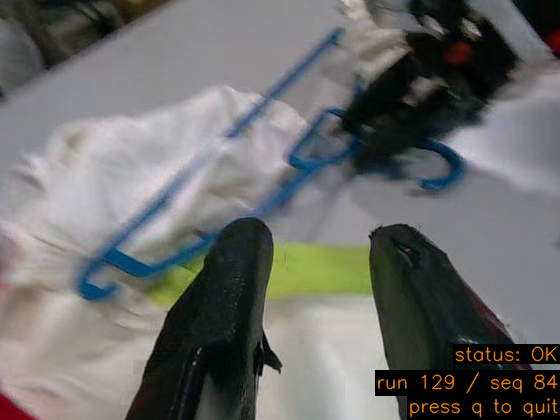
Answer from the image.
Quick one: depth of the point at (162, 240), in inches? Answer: The z-distance from the camera to the point at (162, 240) is 9.4 inches.
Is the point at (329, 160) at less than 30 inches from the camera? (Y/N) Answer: Y
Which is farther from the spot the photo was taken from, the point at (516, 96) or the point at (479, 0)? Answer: Out of the point at (516, 96) and the point at (479, 0), the one further from the camera is the point at (516, 96).
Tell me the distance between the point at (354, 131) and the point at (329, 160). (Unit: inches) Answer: The distance separating the point at (354, 131) and the point at (329, 160) is roughly 1.2 inches.
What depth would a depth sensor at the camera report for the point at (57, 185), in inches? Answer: From the look of it, the point at (57, 185) is 9.2 inches from the camera.
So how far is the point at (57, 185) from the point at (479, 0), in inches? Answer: The distance of the point at (57, 185) from the point at (479, 0) is about 10.1 inches.
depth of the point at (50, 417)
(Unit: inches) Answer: In this image, the depth of the point at (50, 417) is roughly 6.5 inches.
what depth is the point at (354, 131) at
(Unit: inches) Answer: The z-distance from the camera to the point at (354, 131) is 11.2 inches.
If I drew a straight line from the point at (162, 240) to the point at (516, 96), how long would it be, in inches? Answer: The 3D distance between the point at (162, 240) and the point at (516, 96) comes to 10.6 inches.
